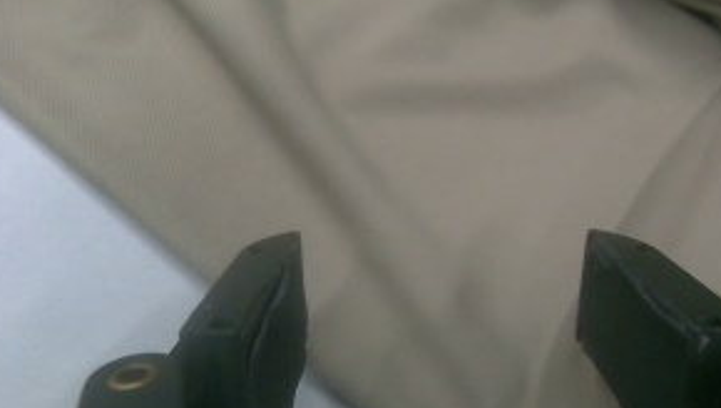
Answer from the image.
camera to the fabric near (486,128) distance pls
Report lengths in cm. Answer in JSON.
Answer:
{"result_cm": 15.4}
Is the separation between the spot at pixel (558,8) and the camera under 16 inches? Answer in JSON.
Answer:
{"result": true}
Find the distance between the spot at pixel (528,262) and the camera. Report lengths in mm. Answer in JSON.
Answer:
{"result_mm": 133}
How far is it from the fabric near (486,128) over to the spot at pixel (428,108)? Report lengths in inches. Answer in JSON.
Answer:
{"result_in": 0.7}
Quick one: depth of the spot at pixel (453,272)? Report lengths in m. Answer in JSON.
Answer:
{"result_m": 0.132}
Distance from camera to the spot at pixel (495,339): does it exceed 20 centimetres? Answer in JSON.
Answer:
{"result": false}
